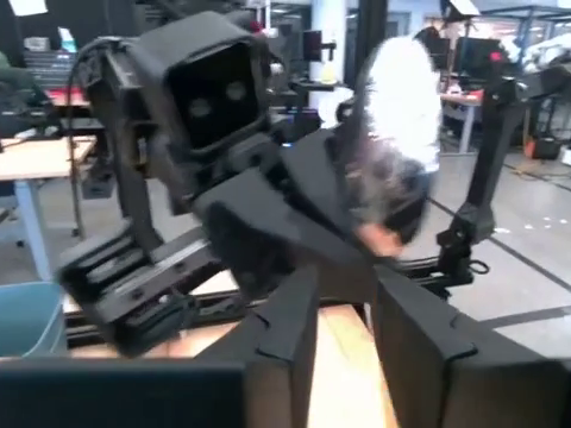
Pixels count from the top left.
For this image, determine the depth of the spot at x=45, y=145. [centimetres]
Approximately 217.1 centimetres
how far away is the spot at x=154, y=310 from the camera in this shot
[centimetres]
Approximately 18.3 centimetres
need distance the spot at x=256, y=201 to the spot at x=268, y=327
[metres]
Approximately 0.095 metres
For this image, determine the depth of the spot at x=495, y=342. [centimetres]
Approximately 6.1 centimetres
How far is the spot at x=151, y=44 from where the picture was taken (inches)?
Approximately 7.0 inches
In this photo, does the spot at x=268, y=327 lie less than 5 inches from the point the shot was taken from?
Yes
